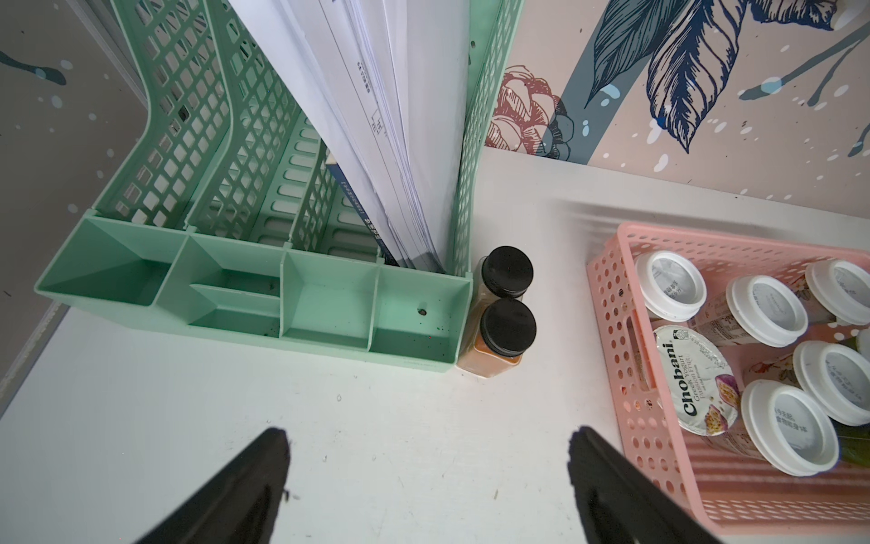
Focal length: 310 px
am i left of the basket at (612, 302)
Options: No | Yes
Yes
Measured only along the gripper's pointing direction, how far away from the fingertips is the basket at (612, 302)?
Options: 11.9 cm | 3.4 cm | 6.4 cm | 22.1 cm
22.1 cm
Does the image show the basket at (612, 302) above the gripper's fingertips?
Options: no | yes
yes
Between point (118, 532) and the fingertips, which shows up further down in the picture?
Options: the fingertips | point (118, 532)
point (118, 532)
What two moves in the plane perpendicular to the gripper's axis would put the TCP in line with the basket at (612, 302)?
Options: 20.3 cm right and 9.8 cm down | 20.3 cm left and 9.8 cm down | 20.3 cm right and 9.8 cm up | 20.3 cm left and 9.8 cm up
20.3 cm right and 9.8 cm down
